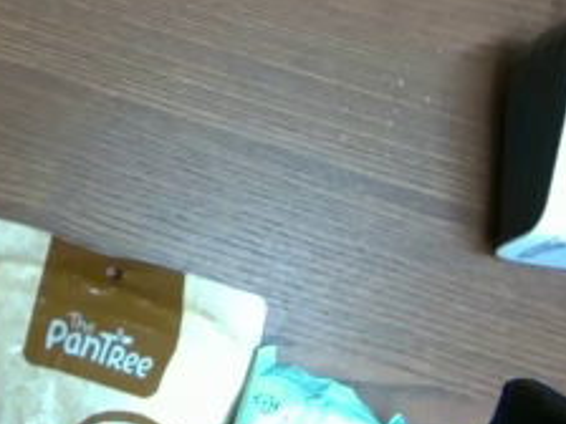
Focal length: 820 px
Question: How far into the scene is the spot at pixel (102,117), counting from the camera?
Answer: 411 mm.

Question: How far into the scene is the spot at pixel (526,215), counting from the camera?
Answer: 425 mm.

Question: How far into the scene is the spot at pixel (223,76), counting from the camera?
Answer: 432 mm.

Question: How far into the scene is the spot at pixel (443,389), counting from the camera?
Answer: 445 mm.

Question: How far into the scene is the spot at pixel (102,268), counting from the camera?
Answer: 387 mm.

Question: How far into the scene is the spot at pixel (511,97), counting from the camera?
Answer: 462 mm.

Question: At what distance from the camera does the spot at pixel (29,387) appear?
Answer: 349 mm.

